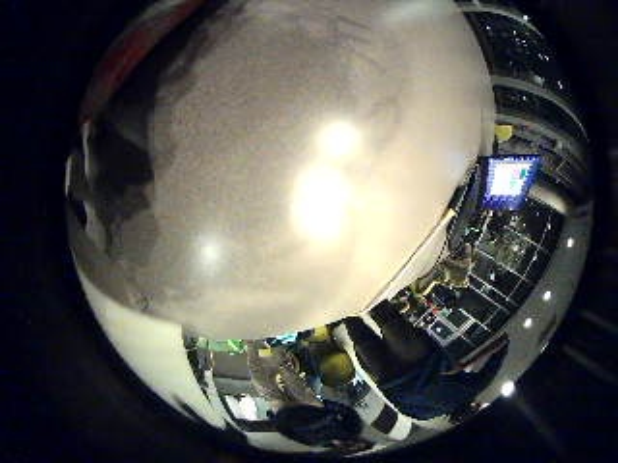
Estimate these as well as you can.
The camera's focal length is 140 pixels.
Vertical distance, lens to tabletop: 3.1 inches
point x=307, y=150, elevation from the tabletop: 0.0 inches
